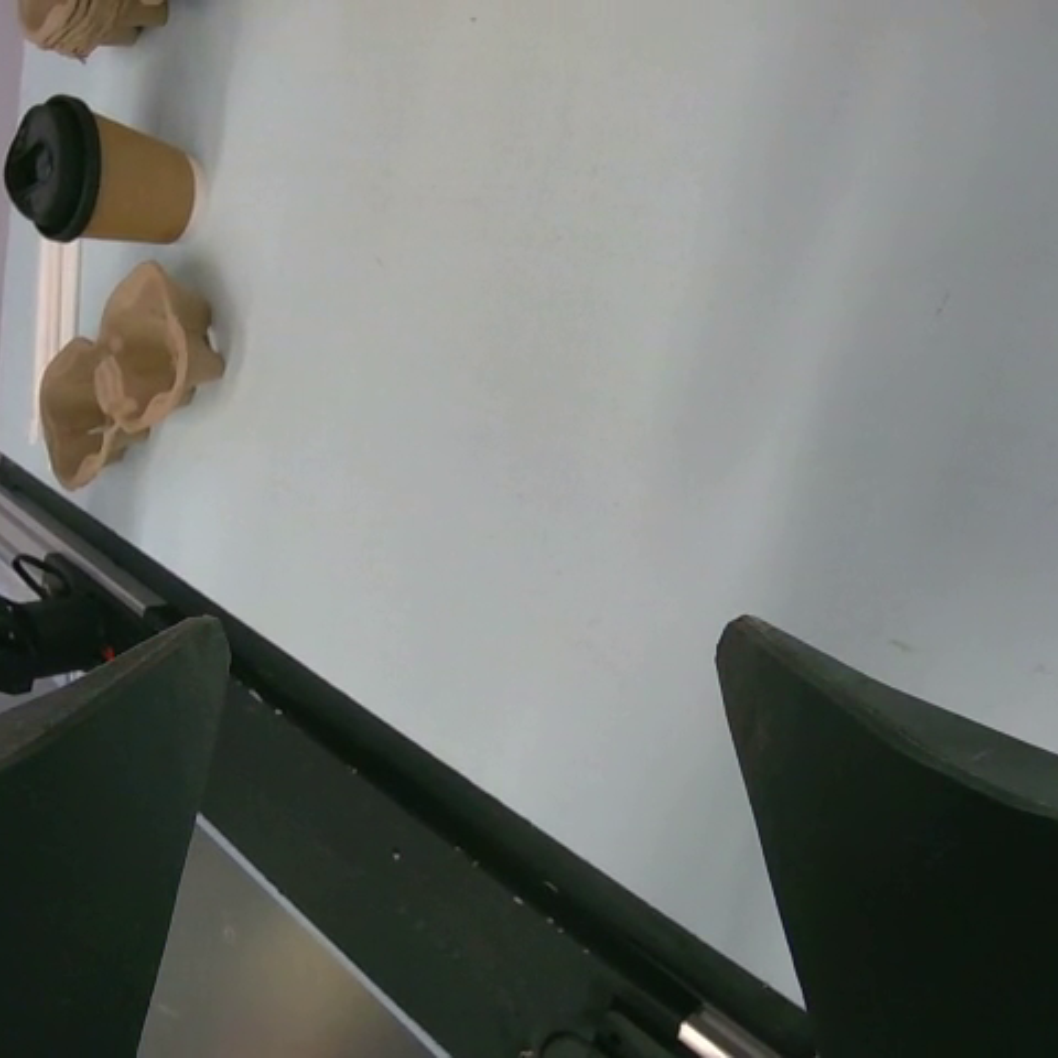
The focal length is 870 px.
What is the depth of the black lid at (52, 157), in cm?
51.2
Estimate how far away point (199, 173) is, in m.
0.600
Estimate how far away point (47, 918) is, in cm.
8.9
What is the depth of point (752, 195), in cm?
35.3
